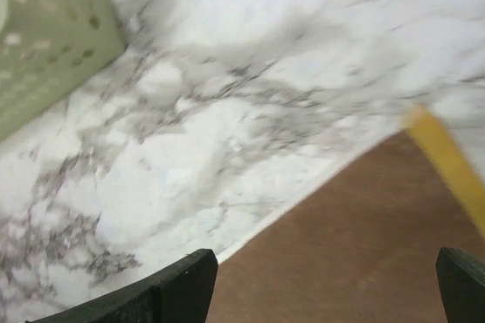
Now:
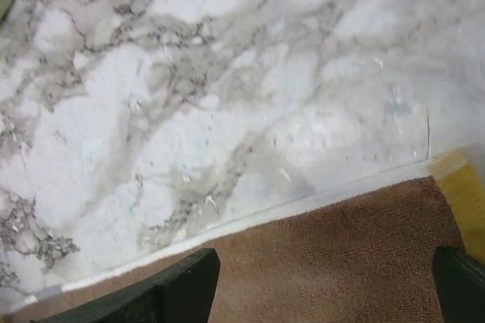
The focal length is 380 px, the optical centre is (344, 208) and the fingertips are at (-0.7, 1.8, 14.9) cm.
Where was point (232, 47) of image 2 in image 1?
[336, 112]
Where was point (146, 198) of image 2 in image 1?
[227, 222]
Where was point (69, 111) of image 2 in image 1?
[160, 144]
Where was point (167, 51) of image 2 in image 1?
[274, 108]
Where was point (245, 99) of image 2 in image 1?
[340, 152]
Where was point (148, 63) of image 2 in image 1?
[254, 115]
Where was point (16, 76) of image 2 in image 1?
[108, 110]
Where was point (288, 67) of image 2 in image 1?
[385, 132]
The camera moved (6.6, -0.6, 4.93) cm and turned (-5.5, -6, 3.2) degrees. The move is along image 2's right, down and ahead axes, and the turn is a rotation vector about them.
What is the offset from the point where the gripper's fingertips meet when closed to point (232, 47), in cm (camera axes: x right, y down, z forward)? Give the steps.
Match in image 1: (336, 112)
Lens distortion: small
Without the rotation = (336, 112) rotated by (5.5, 6, -3.2) degrees = (370, 71)
Shift in x = 370 − 232 = 138 px
Pixels from centre = 370 − 344 = 26 px
Depth = (focal length × move right − pixels from centre × move ahead) / shift = (380 × 6.6 − 26 × 4.93) / 138 = (2508 − 128.18) / 138 = 2379.82 / 138 = 17.2 cm
Right of the camera = (x − centre x) × depth / focal length = (232 − 344) × 17.2 / 380 = -5.1 cm
Down from the camera = (y − centre y) × depth / focal length = (47 − 208) × 17.2 / 380 = -7.3 cm
From the fingertips = (right, down, depth) − fingertips = (-5.1, -7.3, 17.2) − (-0.7, 1.8, 14.9) = (-4.4, -9.1, 2.3) cm
If I closed now, would that point be between the fingertips? no
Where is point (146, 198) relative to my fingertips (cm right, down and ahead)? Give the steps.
Match in image 1: (227, 222)
Lens distortion: small
Without the rotation = (227, 222) rotated by (5.5, 6, -3.2) degrees = (269, 191)
Shift in x = 269 − 146 = 123 px
Pixels from centre = 269 − 344 = -75 px
Depth = (focal length × move right − pixels from centre × move ahead) / shift = (380 × 6.6 − (-75) × 4.93) / 123 = (2508 − (-369.75)) / 123 = 2877.75 / 123 = 23.4 cm
Right of the camera = (x − centre x) × depth / focal length = (146 − 344) × 23.4 / 380 = -12.2 cm
Down from the camera = (y − centre y) × depth / focal length = (198 − 208) × 23.4 / 380 = -0.6 cm
From the fingertips = (right, down, depth) − fingertips = (-12.2, -0.6, 23.4) − (-0.7, 1.8, 14.9) = (-11.5, -2.4, 8.5) cm
If I closed now, would that point be between the fingertips? no
